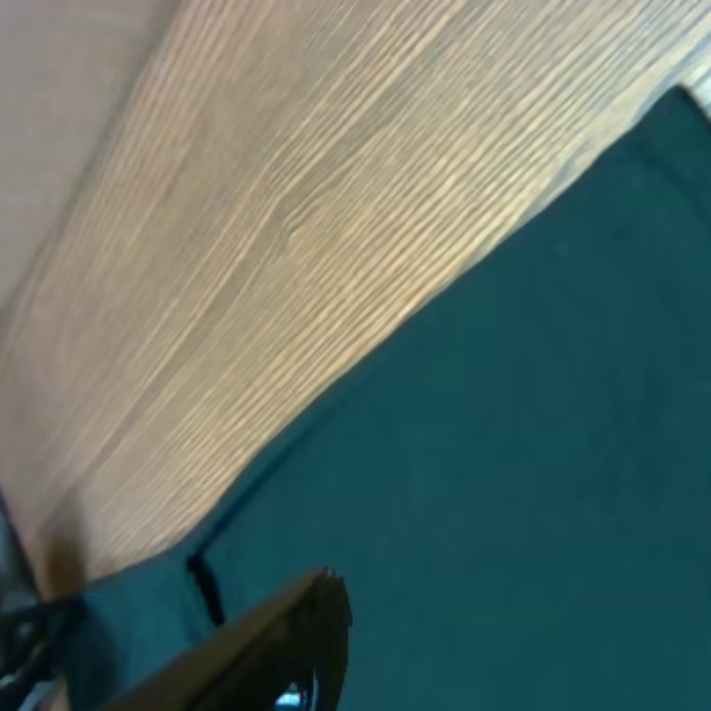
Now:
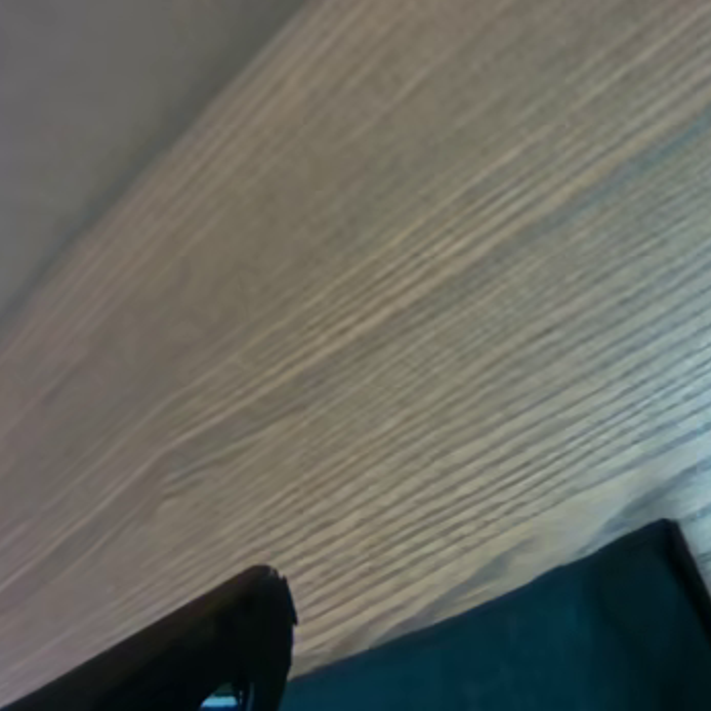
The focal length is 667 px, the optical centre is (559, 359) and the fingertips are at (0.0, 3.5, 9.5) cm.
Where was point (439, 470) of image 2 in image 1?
[510, 121]
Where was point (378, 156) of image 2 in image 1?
out of view
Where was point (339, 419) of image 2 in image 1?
[422, 115]
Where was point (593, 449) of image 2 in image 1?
[622, 62]
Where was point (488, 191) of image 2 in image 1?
out of view
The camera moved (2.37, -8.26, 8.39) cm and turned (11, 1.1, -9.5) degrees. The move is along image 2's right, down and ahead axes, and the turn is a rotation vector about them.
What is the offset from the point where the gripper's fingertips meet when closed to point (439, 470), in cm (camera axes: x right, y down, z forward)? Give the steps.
In image 1: (510, 121)
Lens distortion: small
Without the rotation = (510, 121) rotated by (-11, -1.1, 9.5) degrees = (528, 251)
Shift in y = 251 - 470 = -219 px
Pixels from centre = 251 - 359 = -108 px
Depth = (focal length * move down - pixels from centre * move ahead) / shift = (667 * (-8.26) - (-108) * 8.39) / (-219) = (-5509.42 - (-906.12)) / (-219) = -4603.3 / (-219) = 21.0 cm
Right of the camera = (x - centre x) * depth / focal length = (439 - 559) * 21.0 / 667 = -3.8 cm
Down from the camera = (y - centre y) * depth / focal length = (470 - 359) * 21.0 / 667 = 3.5 cm
Offset = (right, down, depth) - fingertips = (-3.8, 3.5, 21.0) - (0.0, 3.5, 9.5) = (-3.8, 0.0, 11.5) cm
Between the fingers? no
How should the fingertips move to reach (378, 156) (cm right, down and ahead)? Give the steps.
In image 1: out of view, so can't triangulate
Estimated depth: about 25.1 cm
Right of the camera = (x - centre x) * depth / focal length = (378 - 559) * 25.1 / 667 = -6.8 cm
Down from the camera = (y - centre y) * depth / focal length = (156 - 359) * 25.1 / 667 = -7.6 cm
Offset = (right, down, depth) - fingertips = (-6.8, -7.6, 25.1) - (0.0, 3.5, 9.5) = (-6.8, -11.1, 15.6) cm
Between the fingers? no
